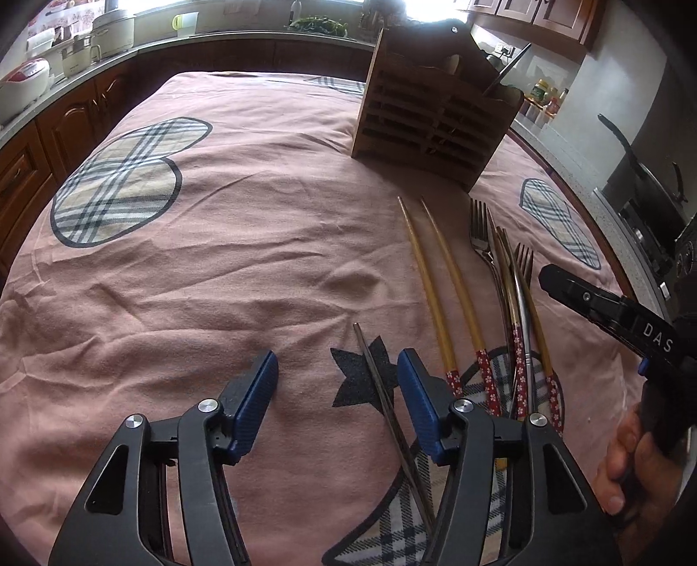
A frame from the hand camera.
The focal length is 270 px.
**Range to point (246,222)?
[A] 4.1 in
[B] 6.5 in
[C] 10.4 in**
[B] 6.5 in

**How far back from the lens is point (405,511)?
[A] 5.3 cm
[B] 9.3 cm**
[B] 9.3 cm

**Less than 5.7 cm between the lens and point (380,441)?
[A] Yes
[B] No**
[B] No

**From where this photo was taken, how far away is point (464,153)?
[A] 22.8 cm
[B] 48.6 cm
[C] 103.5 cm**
[A] 22.8 cm

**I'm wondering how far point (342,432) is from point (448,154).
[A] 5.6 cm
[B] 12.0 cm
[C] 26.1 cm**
[C] 26.1 cm

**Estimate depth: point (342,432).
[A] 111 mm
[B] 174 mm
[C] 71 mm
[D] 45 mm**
[A] 111 mm

